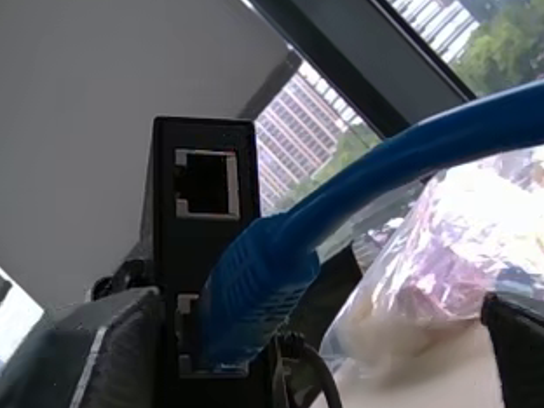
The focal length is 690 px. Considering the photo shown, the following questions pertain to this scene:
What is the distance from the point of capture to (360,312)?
0.643 m

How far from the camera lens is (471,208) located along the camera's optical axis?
0.625m

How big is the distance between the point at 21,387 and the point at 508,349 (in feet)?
0.202

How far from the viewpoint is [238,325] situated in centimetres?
10.2

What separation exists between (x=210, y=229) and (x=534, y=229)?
0.460 meters

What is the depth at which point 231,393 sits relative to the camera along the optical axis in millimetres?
135

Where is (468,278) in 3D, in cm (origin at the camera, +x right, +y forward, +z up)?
(15.7, 54.8, -6.0)

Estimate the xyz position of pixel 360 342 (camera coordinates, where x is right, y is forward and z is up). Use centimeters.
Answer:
(8.1, 62.9, -12.9)

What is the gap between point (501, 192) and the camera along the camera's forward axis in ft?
2.013

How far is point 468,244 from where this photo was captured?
0.582 m

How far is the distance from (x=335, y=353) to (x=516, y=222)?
218mm

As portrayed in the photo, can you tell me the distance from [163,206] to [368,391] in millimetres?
557

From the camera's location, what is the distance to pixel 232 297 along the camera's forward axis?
0.328 feet

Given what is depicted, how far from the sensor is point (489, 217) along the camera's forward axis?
23.36 inches

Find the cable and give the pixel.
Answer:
[473,133]
